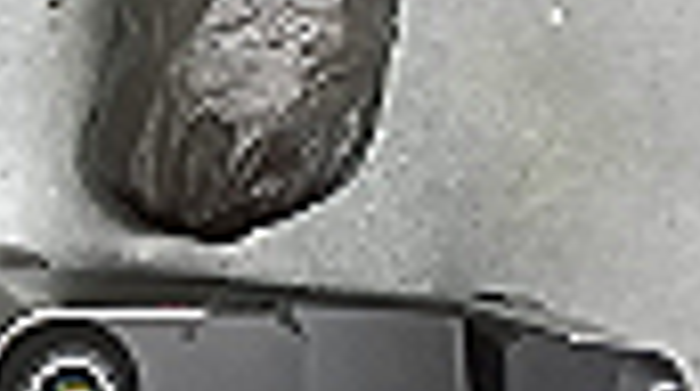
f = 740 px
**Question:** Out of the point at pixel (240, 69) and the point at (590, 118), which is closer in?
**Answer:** the point at pixel (240, 69)

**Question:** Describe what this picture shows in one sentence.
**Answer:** A blurry view of a dark, rounded object with a pale, mottled patch on a light grey speckled surface, with grey and black gripper-like parts along the bottom edge.

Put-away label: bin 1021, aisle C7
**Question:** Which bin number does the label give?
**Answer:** Bin 1021

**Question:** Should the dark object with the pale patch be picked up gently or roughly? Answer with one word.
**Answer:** Gently

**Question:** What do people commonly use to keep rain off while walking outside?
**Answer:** An umbrella

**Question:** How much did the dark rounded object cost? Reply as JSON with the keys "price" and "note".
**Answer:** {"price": null, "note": "The photo can't show what it cost."}

